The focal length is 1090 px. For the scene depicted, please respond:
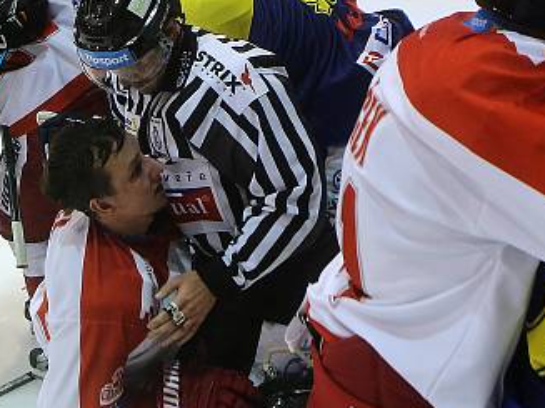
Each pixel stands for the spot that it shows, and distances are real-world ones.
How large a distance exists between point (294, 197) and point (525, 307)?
869mm

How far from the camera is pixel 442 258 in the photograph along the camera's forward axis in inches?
43.4

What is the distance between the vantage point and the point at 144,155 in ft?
6.45

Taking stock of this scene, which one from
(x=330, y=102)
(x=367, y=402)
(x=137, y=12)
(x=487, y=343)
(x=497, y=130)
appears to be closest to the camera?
(x=497, y=130)

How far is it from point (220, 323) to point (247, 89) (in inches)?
18.1

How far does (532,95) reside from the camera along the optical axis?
92cm

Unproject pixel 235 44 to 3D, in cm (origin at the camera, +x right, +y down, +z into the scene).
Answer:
(-7, -30, 201)

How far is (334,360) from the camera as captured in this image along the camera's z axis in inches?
53.9

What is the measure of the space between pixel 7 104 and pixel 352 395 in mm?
1738

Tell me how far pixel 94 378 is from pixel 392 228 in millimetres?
895

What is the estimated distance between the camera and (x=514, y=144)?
0.91m

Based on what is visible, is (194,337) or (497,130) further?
(194,337)

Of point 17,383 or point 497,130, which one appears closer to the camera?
point 497,130

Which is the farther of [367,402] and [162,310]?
[162,310]

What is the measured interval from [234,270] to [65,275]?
30 cm

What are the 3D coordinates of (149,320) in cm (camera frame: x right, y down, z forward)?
(-22, 21, 193)

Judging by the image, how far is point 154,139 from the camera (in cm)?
201

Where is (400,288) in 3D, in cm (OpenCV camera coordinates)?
(14, 9, 118)

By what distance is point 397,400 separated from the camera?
130 cm

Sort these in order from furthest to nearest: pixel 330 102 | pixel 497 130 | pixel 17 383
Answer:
pixel 17 383 > pixel 330 102 > pixel 497 130

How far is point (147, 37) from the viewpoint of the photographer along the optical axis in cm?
187

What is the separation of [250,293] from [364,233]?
2.90 ft

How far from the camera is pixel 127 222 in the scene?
6.44 ft
